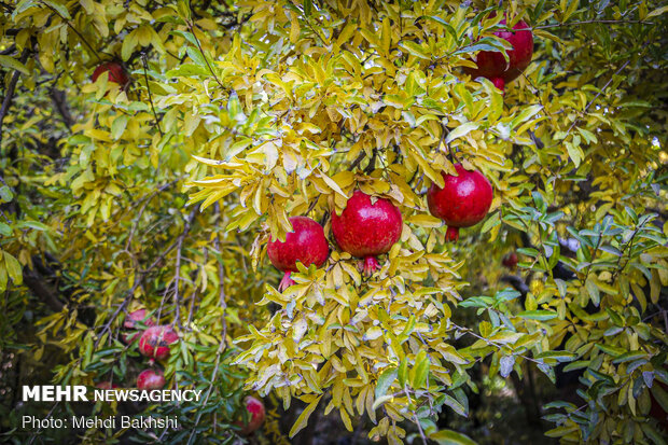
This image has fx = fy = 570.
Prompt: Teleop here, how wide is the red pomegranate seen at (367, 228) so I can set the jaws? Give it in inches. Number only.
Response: 3.4

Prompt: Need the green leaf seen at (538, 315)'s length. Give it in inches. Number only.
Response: 2.1

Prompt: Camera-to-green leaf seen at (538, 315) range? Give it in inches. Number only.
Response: 30.7

